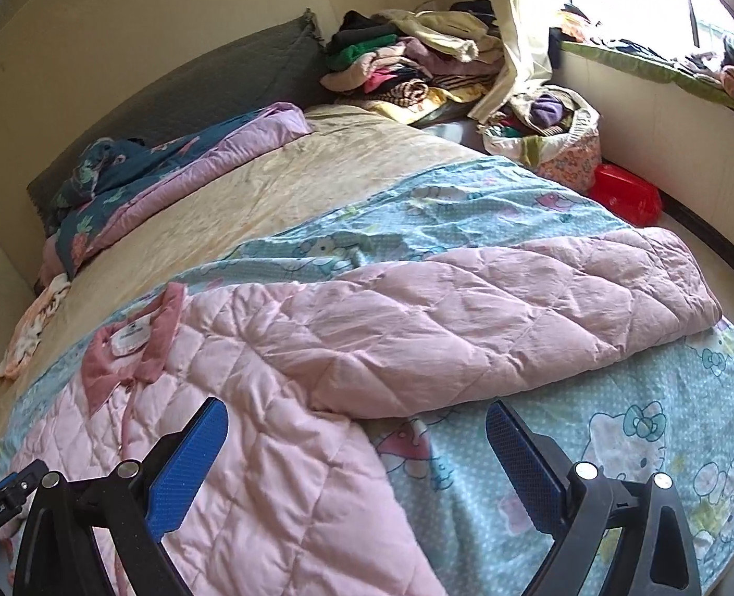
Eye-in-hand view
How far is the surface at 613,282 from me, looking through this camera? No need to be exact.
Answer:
Somewhere near 23 cm.
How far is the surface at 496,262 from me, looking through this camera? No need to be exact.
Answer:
Somewhere near 29 cm.
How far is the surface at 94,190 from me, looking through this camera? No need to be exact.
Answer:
Somewhere near 101 cm.
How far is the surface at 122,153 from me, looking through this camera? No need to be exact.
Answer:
Somewhere near 115 cm.
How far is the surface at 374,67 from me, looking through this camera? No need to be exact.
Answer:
Somewhere near 119 cm.
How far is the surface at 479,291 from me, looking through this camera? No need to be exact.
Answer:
Somewhere near 27 cm.
